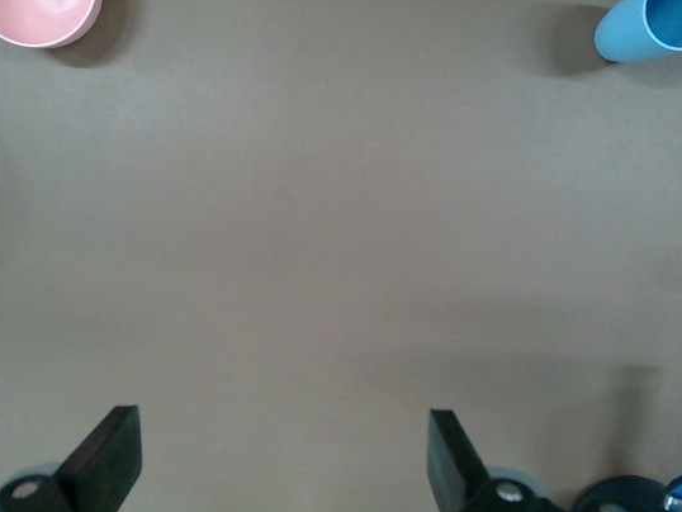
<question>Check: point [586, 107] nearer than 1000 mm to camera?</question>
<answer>yes</answer>
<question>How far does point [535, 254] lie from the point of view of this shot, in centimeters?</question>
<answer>Looking through the camera, point [535, 254] is about 59.0 cm away.</answer>
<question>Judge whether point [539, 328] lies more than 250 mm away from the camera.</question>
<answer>yes</answer>
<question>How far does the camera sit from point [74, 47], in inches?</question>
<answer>Point [74, 47] lies at roughly 20.8 in from the camera.</answer>
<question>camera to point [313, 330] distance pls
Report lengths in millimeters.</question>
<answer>The distance from the camera to point [313, 330] is 595 mm.</answer>
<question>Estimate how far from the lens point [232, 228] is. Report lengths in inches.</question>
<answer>Point [232, 228] has a depth from the camera of 22.4 in.</answer>
